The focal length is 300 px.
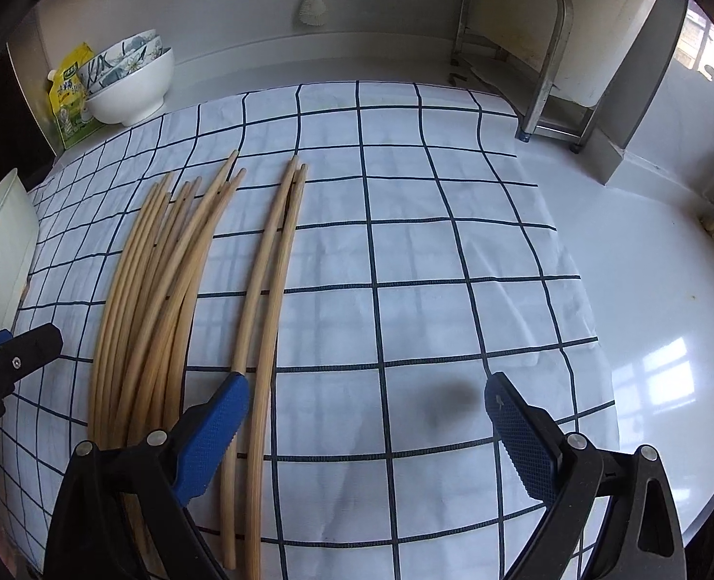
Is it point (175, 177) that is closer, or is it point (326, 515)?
point (326, 515)

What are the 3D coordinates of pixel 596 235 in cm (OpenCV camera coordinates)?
(17.7, -4.3, 16.4)

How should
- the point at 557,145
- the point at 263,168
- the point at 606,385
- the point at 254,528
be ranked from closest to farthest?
the point at 254,528 → the point at 606,385 → the point at 263,168 → the point at 557,145

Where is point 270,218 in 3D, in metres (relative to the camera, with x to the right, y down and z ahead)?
(-0.048, -0.040, 0.158)

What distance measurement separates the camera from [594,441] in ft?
0.322

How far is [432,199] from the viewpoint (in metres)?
0.169

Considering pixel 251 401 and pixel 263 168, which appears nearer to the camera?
pixel 251 401

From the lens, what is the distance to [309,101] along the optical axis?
198mm

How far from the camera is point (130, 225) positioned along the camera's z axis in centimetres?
16.8

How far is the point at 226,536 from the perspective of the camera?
83 millimetres

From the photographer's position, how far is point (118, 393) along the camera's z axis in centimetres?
10.8

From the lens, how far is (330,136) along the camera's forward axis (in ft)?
0.664

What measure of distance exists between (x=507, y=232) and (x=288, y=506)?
0.180 m

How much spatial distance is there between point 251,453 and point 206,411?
3.8 centimetres

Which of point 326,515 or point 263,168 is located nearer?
point 326,515

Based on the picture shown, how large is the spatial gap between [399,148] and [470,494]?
0.700 feet

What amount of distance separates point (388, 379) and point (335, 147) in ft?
0.532

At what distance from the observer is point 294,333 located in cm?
13.1

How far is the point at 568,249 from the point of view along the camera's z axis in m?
0.155

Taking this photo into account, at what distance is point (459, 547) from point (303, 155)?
0.244 m

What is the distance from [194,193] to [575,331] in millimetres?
251

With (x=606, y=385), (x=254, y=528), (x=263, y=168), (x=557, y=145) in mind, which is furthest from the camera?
(x=557, y=145)

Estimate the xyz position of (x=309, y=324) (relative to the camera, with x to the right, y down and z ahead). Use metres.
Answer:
(-0.022, 0.016, 0.133)
